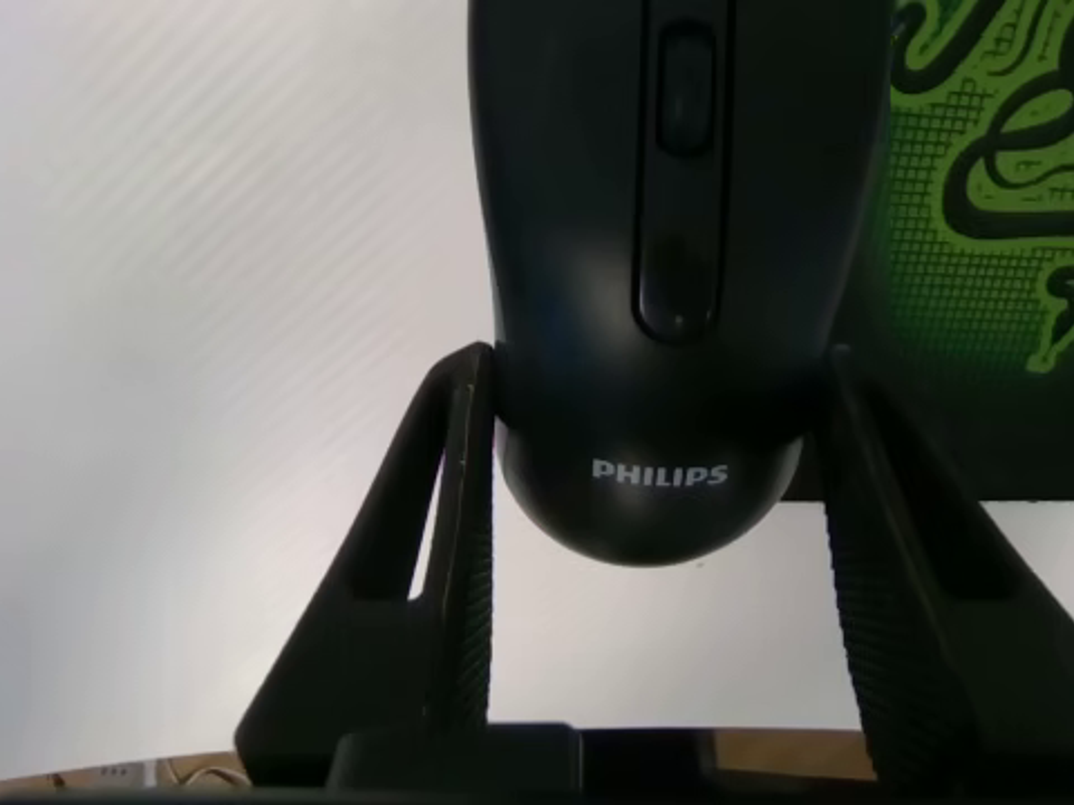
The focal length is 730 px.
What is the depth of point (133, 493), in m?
0.234
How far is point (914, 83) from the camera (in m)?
0.206
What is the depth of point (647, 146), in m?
0.090
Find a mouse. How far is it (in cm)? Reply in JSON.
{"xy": [681, 115], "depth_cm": 8.9}
